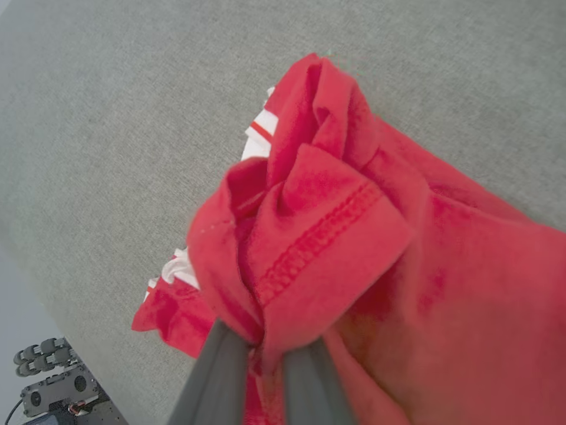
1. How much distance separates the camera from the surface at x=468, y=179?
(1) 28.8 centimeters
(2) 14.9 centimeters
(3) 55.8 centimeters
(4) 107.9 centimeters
(2)
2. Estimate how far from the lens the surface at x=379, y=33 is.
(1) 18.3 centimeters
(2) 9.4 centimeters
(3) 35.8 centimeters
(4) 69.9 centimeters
(1)
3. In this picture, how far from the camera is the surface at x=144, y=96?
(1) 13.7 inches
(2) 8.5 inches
(2)
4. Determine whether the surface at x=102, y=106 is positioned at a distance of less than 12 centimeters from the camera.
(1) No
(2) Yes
(1)
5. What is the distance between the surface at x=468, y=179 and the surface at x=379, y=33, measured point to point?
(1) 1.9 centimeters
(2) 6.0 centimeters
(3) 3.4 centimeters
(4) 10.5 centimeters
(4)
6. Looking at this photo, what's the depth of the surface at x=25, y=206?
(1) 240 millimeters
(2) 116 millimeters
(1)
